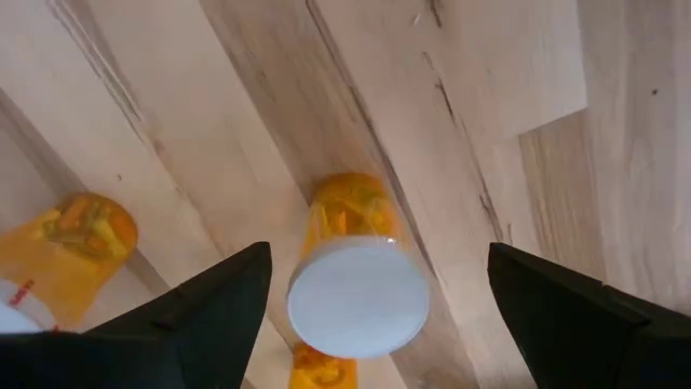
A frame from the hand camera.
Q: Reading the picture like a line of English text, which of the white cap at pixel x=358, y=295 or the bottle at pixel x=66, y=252 would you reach last?
a) the bottle
b) the white cap
A: b) the white cap
Q: To drag a cursor across this photo from the white cap at pixel x=358, y=295 to the bottle at pixel x=66, y=252, which way would you move the mouse, left or right?
a) left
b) right
A: a) left
